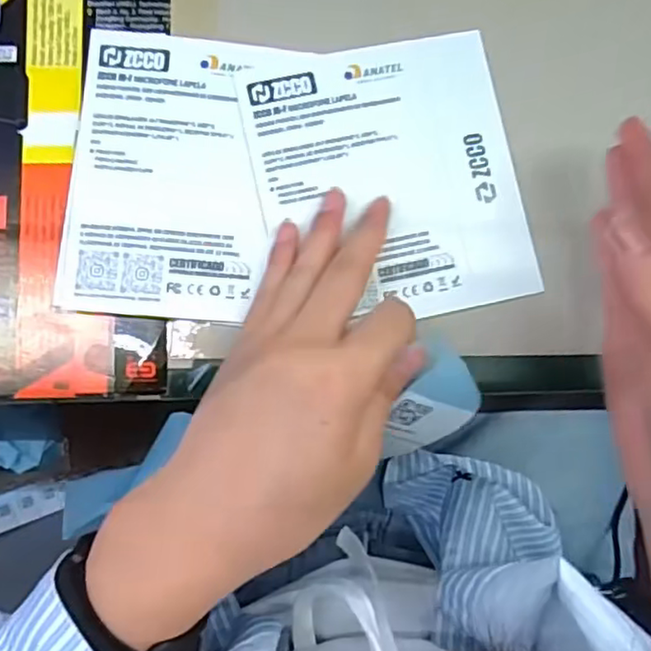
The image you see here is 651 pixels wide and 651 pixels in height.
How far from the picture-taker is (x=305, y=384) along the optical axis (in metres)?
0.209

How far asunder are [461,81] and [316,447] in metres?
0.178

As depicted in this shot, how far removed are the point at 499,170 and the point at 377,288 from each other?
7.6 cm

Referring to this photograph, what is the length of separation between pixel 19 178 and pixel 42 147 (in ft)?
0.054

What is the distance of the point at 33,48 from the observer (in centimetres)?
28.0

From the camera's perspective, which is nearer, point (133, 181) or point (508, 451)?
point (133, 181)

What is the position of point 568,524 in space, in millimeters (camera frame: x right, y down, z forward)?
(147, 121, 389)

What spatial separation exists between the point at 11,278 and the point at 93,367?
0.170ft

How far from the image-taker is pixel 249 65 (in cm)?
27.5

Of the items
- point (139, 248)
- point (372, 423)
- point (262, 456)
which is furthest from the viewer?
point (139, 248)

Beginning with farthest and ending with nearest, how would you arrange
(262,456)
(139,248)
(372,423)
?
(139,248)
(372,423)
(262,456)

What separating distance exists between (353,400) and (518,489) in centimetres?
22.5

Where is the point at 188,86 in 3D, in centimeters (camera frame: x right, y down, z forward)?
(-5.8, -10.1, 27.3)

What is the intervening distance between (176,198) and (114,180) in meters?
0.027

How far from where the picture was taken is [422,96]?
280 mm

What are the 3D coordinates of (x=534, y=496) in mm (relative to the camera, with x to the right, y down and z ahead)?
(127, 104, 390)

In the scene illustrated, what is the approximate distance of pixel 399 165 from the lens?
27.5 cm

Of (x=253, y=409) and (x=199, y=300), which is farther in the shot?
(x=199, y=300)

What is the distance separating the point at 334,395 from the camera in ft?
0.685

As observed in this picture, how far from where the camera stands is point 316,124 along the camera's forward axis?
274 mm

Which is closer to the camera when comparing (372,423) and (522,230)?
(372,423)

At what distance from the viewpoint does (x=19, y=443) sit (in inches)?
26.74

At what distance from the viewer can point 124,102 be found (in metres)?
0.270
